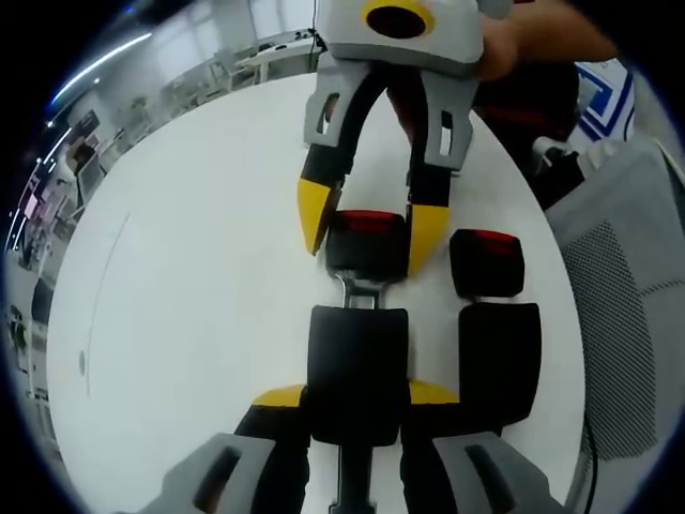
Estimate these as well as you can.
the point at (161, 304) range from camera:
0.153m
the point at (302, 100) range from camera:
0.305m
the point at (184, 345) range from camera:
0.138m
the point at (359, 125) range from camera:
0.123m
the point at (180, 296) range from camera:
0.156m
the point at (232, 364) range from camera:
0.133m
